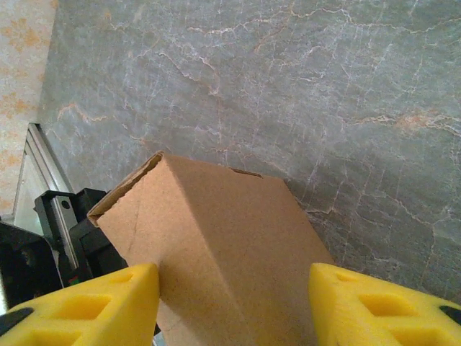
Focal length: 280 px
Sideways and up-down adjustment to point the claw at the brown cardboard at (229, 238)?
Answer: Left: 0.2 centimeters, up: 1.0 centimeters
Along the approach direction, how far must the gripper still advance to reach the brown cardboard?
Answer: 0.7 centimeters
